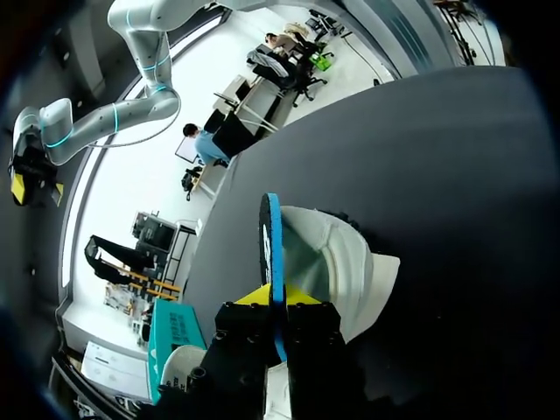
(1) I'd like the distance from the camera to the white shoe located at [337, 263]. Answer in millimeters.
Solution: About 103 millimeters
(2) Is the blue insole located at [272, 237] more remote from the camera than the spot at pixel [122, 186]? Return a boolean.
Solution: False
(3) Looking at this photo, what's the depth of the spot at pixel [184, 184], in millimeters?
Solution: About 2556 millimeters
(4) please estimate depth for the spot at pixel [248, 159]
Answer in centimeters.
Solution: About 65.8 centimeters
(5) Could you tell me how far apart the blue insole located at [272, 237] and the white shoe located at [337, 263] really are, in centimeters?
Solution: About 4.1 centimeters
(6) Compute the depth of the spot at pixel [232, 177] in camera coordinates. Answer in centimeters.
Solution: About 72.8 centimeters
